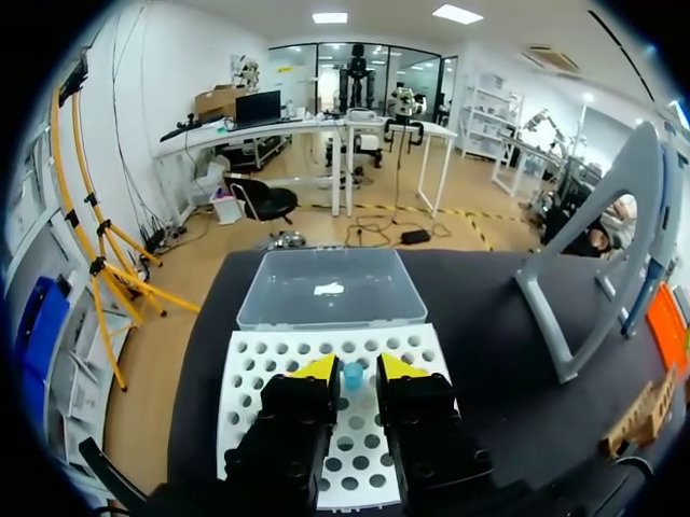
### farther from camera: the white tip box located at column 252, row 373 than pixel column 537, row 183?
No.

### Tell me the distance between the white tip box located at column 252, row 373 and pixel column 261, row 153. Measure in m.
2.98

### Distance from camera: which is greater, pixel column 352, row 86 or pixel column 216, row 205?
pixel column 352, row 86

